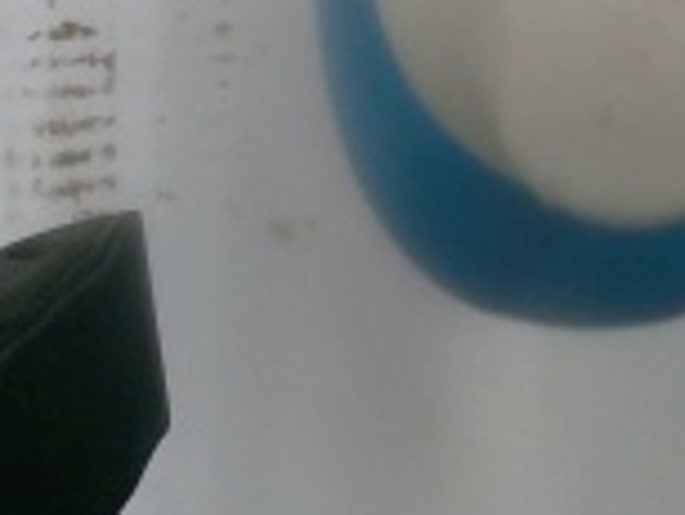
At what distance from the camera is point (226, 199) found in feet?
1.188

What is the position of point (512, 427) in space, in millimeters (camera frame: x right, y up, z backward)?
(63, -62, -353)

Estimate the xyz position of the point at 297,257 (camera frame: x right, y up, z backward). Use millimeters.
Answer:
(-14, 0, -360)

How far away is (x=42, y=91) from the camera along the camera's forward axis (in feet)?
1.210

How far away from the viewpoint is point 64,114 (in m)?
0.368

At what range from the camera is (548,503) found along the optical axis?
353 mm

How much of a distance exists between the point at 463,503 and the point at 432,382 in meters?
0.046

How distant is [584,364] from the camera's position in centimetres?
34.8

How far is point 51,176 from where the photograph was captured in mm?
371

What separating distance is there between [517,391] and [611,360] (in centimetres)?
3.6

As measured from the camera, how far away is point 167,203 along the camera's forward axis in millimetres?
365

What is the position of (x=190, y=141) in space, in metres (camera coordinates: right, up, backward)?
(-0.053, 0.042, -0.362)

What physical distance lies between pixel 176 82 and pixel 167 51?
0.038ft

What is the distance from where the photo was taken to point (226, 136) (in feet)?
1.183

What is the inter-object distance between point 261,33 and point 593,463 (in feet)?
0.647

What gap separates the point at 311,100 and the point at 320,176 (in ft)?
0.090

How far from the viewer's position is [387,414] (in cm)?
35.9
